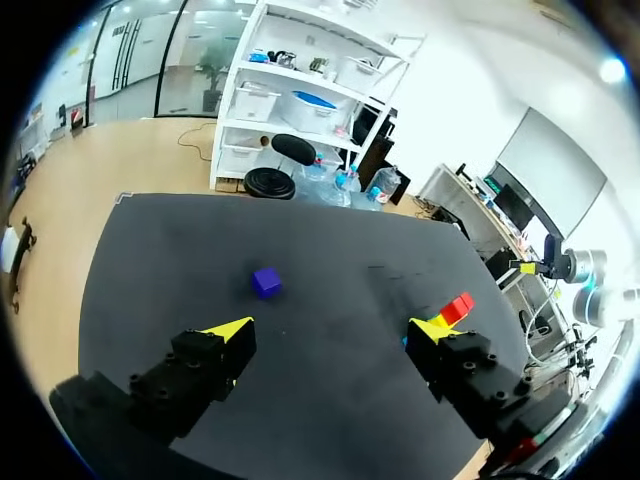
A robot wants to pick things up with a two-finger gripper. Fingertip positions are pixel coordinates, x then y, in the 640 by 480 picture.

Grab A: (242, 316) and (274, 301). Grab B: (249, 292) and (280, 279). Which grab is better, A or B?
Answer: B

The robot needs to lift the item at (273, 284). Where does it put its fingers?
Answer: [[252, 304], [276, 269]]

